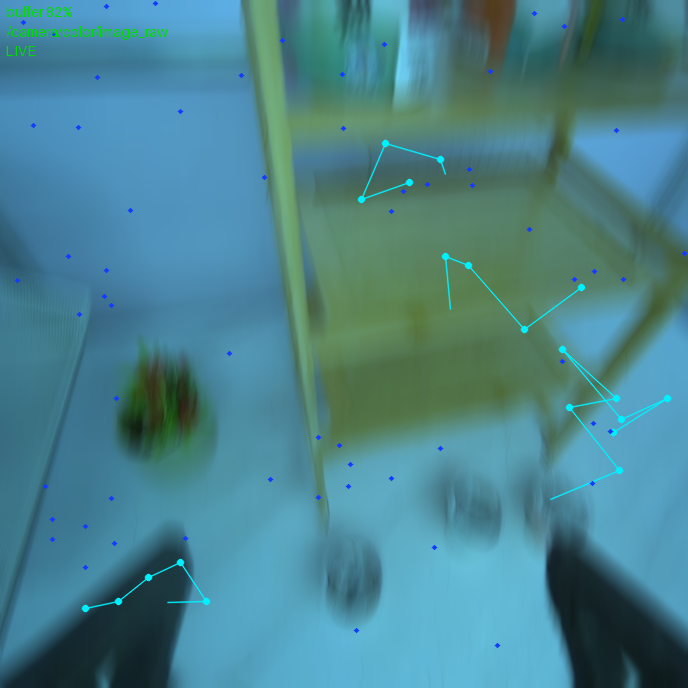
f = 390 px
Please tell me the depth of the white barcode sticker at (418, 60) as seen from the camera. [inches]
approx. 6.8 in

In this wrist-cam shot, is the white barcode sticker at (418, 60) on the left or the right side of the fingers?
right

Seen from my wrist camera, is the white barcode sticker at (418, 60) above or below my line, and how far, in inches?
4.5 in up

